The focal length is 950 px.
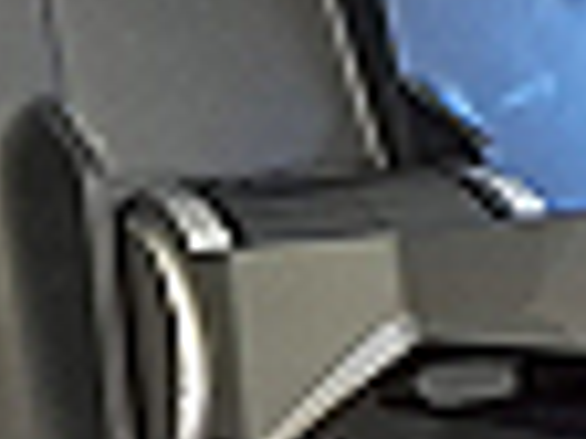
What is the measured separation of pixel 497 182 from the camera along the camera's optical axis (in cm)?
44.0

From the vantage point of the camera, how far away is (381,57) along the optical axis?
0.536 metres

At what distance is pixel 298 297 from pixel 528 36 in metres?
0.324

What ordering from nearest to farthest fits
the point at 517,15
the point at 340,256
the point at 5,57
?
the point at 340,256 → the point at 5,57 → the point at 517,15

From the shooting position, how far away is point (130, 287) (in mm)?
372

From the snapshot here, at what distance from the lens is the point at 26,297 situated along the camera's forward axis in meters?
0.391

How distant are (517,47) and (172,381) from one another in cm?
32.0

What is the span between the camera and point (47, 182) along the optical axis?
394 mm

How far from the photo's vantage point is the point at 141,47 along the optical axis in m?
0.487

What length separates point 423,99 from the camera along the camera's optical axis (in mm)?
532

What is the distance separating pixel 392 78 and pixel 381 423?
0.266 metres

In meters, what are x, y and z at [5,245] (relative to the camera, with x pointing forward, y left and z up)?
(0.394, 0.123, -0.011)

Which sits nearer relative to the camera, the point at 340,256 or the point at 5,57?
the point at 340,256

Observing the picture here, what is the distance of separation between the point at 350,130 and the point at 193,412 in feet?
0.767

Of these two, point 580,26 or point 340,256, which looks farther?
point 580,26

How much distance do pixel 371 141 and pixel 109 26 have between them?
0.516ft

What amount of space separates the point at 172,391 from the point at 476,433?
123 millimetres

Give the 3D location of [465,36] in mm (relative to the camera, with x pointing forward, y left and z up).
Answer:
(558, -93, 102)

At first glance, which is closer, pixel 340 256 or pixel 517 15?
pixel 340 256

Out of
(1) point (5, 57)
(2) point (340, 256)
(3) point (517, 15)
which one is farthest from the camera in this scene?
(3) point (517, 15)

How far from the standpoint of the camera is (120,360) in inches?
14.82

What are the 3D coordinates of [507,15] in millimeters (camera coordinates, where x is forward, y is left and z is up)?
(576, -118, 116)

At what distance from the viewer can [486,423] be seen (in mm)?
279
